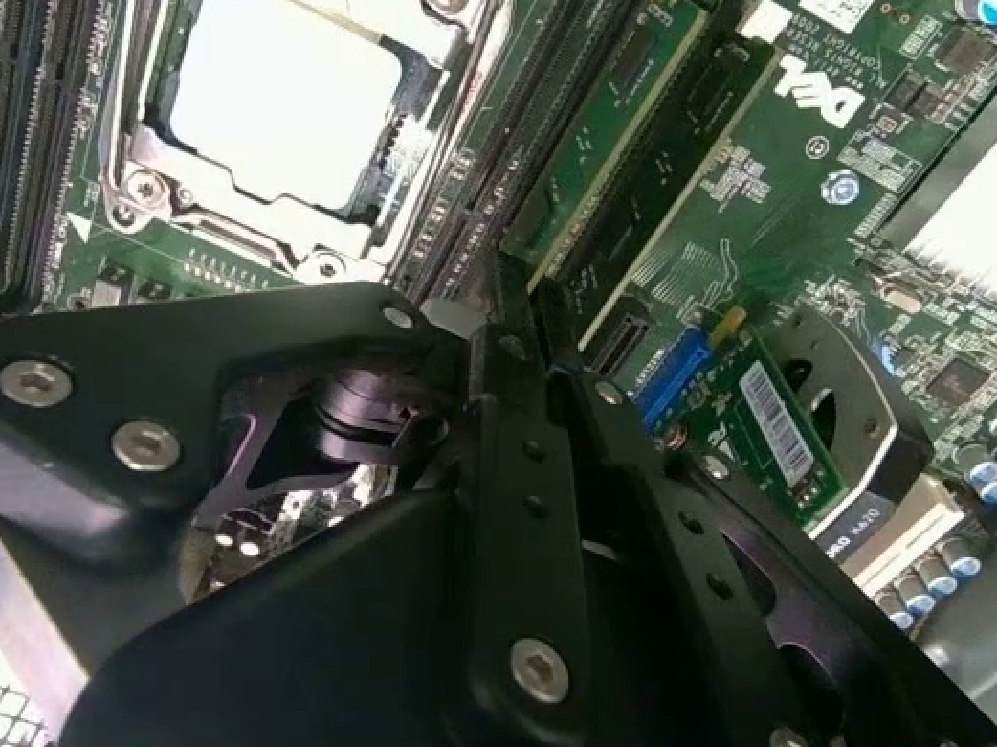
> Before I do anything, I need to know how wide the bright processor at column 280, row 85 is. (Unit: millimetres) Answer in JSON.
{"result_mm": 44}
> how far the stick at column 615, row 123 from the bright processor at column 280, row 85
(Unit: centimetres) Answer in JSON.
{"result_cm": 7.1}
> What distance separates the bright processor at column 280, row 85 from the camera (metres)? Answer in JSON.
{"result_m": 0.161}
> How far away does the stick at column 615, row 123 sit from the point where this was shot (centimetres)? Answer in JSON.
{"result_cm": 15.4}
